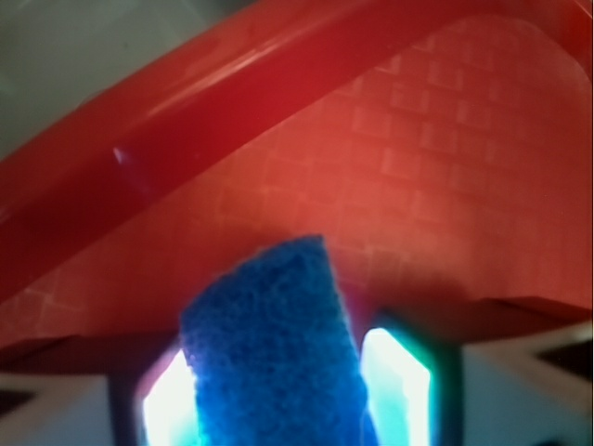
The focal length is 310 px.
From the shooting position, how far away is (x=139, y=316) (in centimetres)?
6.3

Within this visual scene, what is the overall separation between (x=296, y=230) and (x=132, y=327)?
40 mm

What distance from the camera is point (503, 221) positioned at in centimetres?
7.0

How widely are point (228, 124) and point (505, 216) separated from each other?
0.220 ft

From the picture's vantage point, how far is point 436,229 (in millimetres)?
69

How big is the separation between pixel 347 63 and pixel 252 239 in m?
0.043

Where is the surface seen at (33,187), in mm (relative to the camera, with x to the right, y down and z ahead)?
(-43, -7, 50)

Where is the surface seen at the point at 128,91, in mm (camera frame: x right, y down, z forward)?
(-27, -24, 52)

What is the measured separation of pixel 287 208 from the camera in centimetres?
6.6

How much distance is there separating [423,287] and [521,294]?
26 millimetres

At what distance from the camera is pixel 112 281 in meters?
0.062

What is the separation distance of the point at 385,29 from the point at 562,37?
5.7 centimetres

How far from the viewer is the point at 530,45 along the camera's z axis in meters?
0.073

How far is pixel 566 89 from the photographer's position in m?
0.073

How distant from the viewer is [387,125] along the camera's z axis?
6.9 cm

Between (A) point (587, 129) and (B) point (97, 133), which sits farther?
(A) point (587, 129)

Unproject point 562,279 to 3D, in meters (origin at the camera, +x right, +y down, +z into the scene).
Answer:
(0.071, 0.013, 0.071)

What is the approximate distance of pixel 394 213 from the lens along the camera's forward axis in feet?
0.223

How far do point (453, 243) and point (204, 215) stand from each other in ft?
0.184
